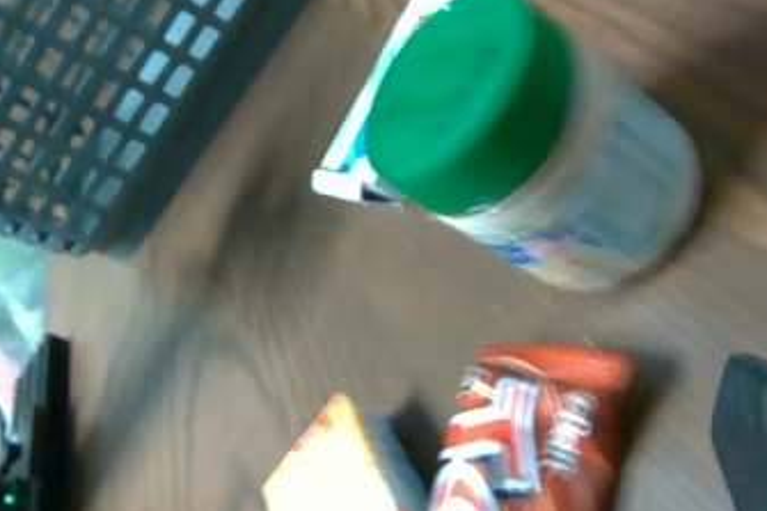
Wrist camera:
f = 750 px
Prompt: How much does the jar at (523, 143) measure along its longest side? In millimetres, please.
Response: Somewhere around 98 mm.

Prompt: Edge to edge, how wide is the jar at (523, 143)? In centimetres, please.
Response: I'd say 6.2 cm.

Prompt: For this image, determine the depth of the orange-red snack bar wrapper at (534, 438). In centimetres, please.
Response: I'd estimate 20.7 cm.

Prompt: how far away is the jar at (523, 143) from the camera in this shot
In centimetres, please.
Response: That's 18.8 cm.

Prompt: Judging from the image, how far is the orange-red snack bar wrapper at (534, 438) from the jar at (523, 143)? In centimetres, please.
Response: Roughly 8.5 cm.

